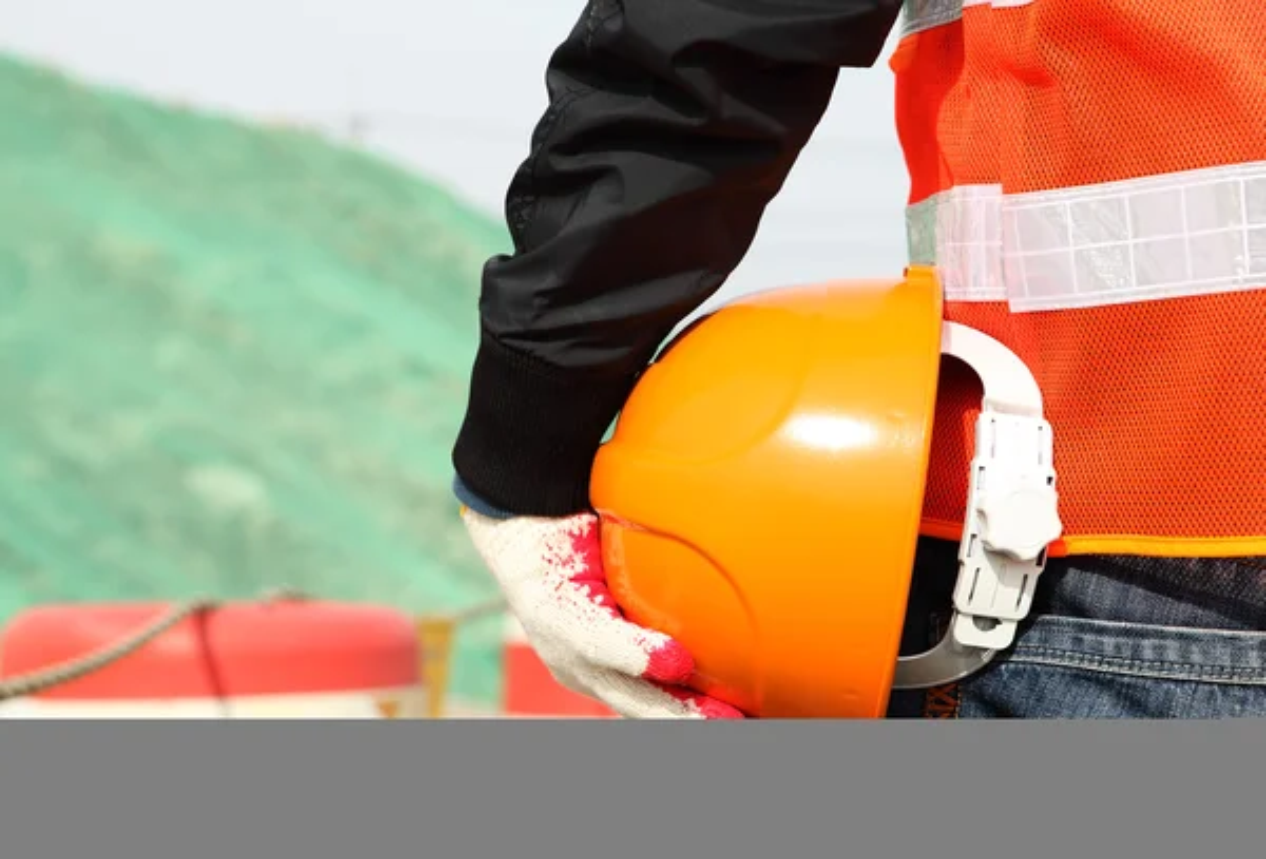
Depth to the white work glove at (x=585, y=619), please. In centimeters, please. ~117.3 centimeters.
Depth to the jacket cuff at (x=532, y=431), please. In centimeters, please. ~115.4 centimeters.
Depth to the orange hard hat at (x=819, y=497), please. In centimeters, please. ~108.1 centimeters.
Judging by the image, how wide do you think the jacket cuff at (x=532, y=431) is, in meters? ~0.075 meters.
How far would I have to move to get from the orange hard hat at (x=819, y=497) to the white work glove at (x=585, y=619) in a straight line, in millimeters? ~157 millimeters.
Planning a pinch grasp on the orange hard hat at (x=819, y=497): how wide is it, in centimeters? ~21.9 centimeters.
